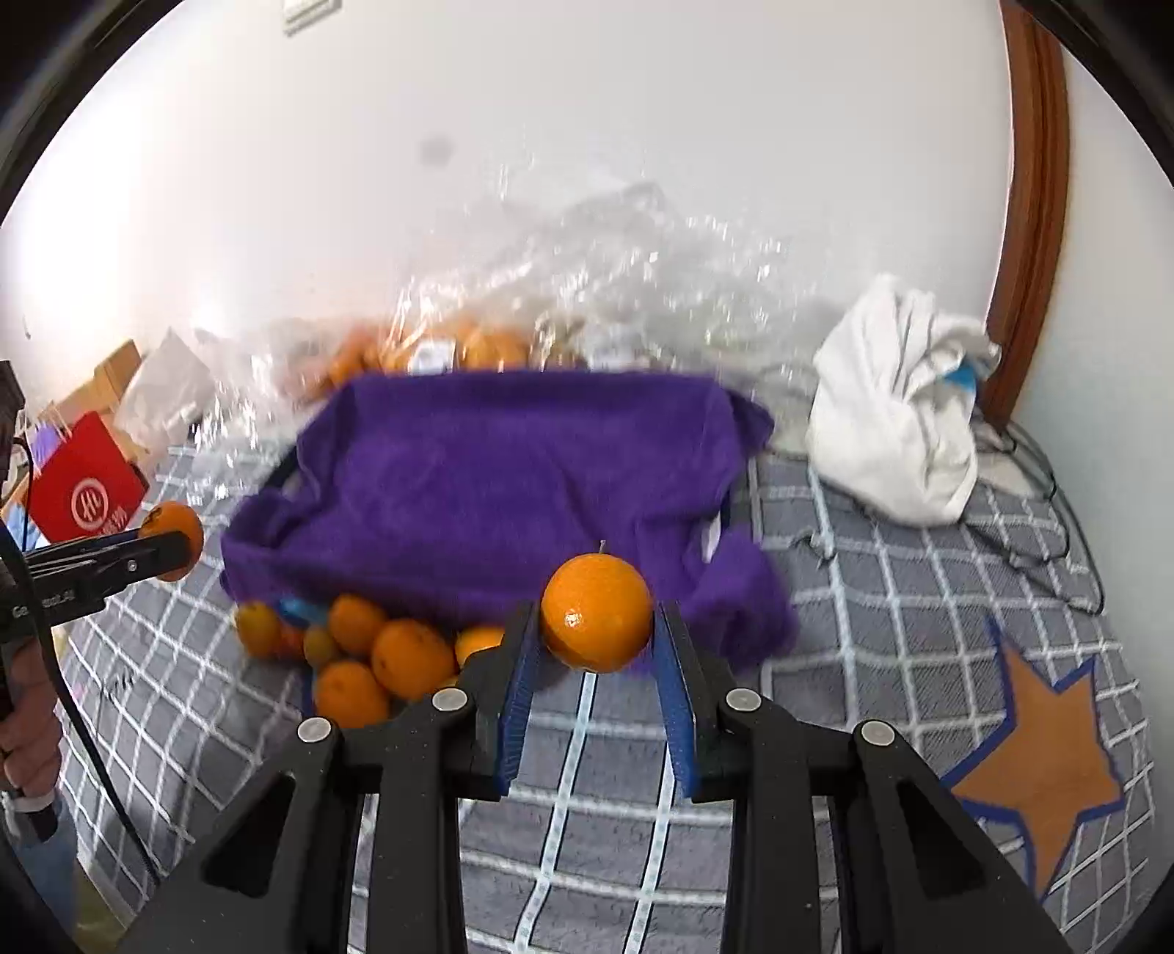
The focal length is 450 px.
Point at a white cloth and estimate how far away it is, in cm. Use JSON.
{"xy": [899, 412], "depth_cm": 22.7}
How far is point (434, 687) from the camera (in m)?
0.191
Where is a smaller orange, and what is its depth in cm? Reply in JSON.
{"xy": [596, 613], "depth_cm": 10.7}
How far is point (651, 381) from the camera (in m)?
0.330
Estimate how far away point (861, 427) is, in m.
0.246
